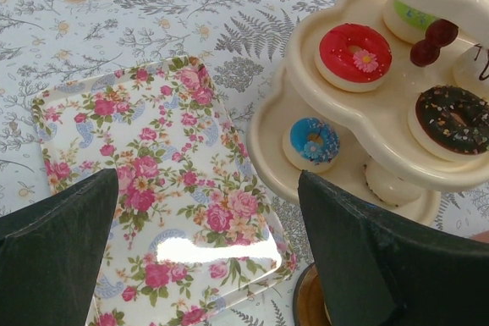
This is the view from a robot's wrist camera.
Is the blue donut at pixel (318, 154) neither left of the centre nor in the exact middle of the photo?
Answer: Yes
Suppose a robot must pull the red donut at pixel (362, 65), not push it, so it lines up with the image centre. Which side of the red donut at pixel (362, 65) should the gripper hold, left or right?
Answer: Left
